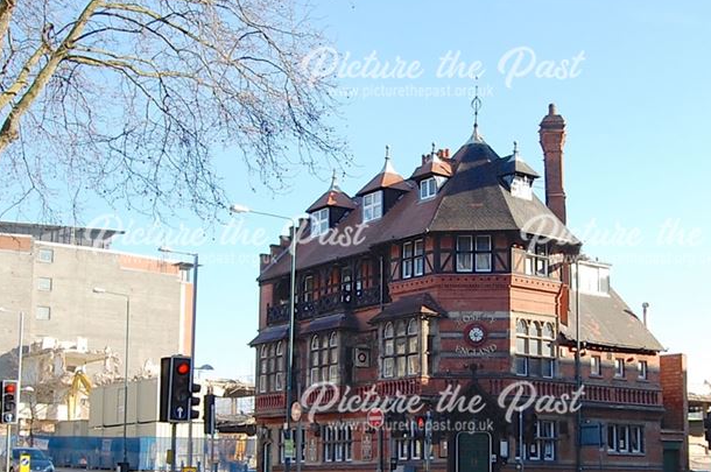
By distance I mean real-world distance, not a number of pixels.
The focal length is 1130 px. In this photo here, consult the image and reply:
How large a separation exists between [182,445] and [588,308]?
34714 mm

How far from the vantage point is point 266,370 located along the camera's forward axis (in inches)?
2129

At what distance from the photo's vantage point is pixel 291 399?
164 feet

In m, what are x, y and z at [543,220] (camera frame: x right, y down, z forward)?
(7.44, -0.60, 44.30)

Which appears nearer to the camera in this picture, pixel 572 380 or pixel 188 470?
pixel 188 470

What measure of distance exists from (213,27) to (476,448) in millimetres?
28091

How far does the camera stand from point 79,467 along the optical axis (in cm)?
7739

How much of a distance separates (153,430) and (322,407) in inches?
1105

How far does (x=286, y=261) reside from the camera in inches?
2148

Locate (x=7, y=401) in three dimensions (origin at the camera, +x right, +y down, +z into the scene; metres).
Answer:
(-11.81, 5.64, 39.57)

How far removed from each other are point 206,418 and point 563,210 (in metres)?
19.5

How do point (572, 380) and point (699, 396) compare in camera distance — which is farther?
point (699, 396)

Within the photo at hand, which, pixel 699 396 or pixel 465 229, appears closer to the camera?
pixel 465 229

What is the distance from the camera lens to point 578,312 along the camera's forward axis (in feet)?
150

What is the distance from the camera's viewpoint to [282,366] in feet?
173

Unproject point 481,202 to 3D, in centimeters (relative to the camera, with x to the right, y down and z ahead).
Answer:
(500, -133, 4447)

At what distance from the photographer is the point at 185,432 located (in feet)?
237

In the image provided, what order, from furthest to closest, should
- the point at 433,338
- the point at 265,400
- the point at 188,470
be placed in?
the point at 265,400, the point at 433,338, the point at 188,470

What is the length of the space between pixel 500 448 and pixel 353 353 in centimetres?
881

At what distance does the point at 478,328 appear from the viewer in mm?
42657

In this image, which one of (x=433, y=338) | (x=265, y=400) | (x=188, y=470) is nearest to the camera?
(x=188, y=470)

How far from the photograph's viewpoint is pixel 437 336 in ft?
141

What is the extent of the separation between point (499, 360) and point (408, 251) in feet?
20.2
